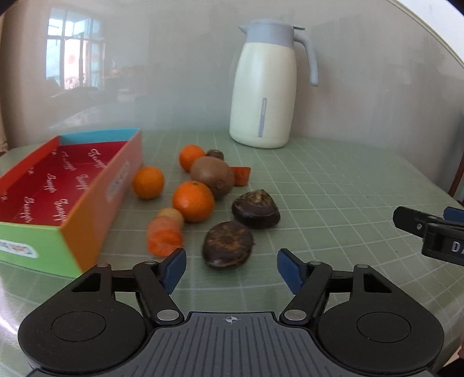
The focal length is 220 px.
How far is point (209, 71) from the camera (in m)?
0.43
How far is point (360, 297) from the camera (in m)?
0.06
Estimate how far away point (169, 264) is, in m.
0.10
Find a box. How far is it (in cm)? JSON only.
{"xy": [60, 198], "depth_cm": 22.0}
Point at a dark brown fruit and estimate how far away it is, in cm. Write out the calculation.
Location: (228, 245)
Opposite edges: (203, 245), (253, 245)
Size in the image = 253 - 203 = 50 px
Physical size ≈ 3.9 cm
Distance from the camera = focal length · physical size / size in the image = 220 · 3.9 / 50 = 17.2 cm
